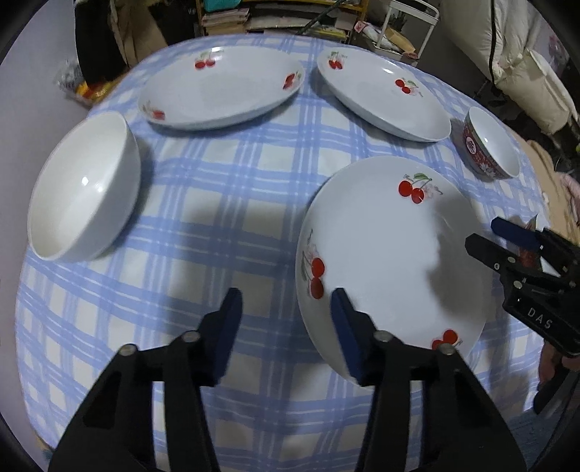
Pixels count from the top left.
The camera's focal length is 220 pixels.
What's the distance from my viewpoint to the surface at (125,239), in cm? 15.3 centimetres.
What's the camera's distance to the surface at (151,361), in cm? 6.5 centimetres.
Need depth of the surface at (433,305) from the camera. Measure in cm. 15.5 centimetres.
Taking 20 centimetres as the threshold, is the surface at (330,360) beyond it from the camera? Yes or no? No.
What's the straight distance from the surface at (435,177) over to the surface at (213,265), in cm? 20.6 centimetres.
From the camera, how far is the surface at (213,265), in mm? 153 millimetres.
